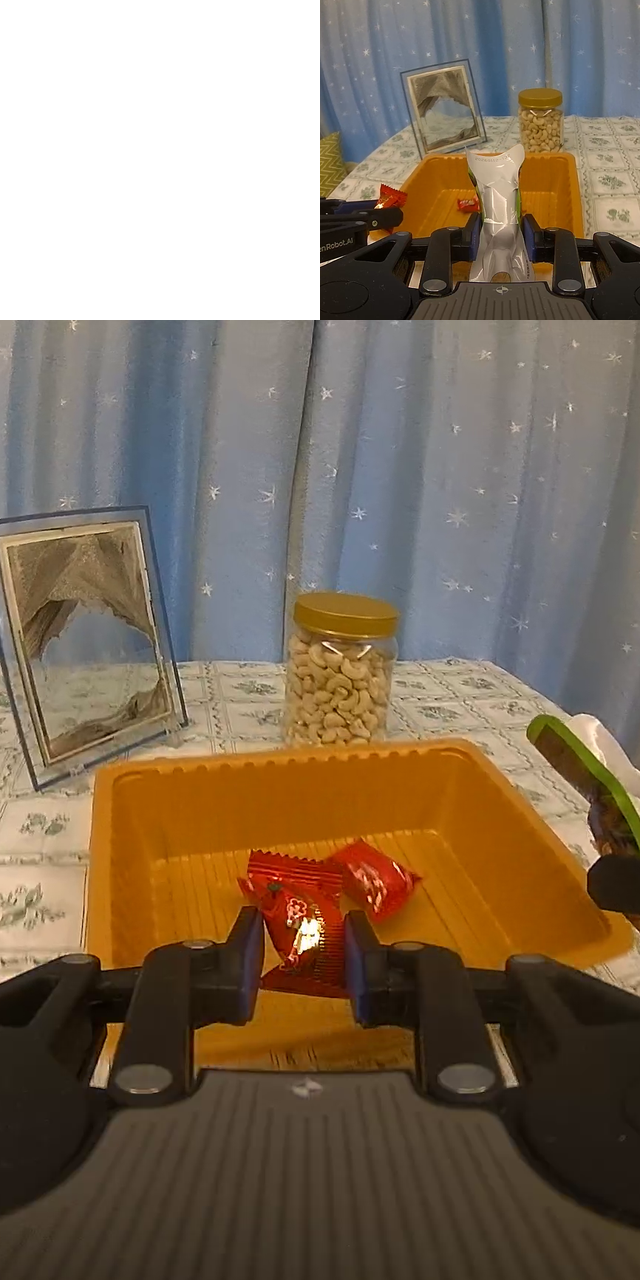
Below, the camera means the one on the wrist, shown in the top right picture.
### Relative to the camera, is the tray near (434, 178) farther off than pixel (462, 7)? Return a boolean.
false

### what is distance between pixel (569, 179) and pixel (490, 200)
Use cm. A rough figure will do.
approx 22 cm

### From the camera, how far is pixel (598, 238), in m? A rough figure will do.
Close to 0.08 m.

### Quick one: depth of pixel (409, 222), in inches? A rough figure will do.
About 14 in.

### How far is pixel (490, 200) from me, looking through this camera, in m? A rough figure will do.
The depth is 0.13 m.

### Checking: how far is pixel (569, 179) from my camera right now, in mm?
That's 311 mm.

